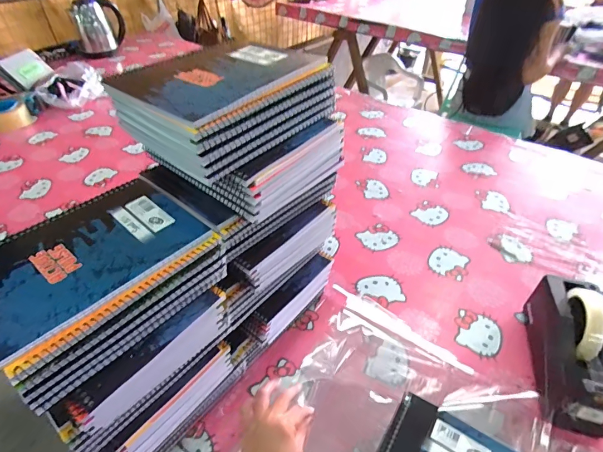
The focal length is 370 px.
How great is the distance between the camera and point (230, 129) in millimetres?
341

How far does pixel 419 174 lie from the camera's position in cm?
96.5

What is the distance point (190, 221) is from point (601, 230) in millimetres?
867

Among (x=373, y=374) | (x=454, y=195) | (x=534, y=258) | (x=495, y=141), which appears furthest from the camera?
(x=495, y=141)

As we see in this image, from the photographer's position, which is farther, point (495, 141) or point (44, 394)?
point (495, 141)

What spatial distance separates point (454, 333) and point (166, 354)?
0.467 m

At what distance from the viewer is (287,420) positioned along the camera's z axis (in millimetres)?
449

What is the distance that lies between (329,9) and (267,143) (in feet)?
7.687

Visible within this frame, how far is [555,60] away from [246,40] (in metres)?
1.820

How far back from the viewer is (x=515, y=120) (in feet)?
5.496

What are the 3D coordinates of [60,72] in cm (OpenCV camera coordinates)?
(-82.6, -52.9, 127.2)

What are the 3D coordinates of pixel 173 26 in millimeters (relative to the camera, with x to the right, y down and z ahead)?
(-692, -1075, 2011)

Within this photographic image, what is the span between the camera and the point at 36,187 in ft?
2.923

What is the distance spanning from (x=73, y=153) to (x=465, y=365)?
1052 millimetres

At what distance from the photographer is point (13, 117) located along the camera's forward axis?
111.4cm

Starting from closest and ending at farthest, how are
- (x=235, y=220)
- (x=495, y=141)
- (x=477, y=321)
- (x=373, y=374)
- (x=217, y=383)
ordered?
(x=235, y=220)
(x=217, y=383)
(x=373, y=374)
(x=477, y=321)
(x=495, y=141)

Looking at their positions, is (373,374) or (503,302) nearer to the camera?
(373,374)

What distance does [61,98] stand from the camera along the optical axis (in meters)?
1.210

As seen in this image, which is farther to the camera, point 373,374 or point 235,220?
point 373,374

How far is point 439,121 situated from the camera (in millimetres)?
1196

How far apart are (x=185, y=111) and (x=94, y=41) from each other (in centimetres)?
162.8

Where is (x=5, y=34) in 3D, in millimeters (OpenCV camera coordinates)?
(-1254, -811, 1566)

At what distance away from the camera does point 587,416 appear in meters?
0.482
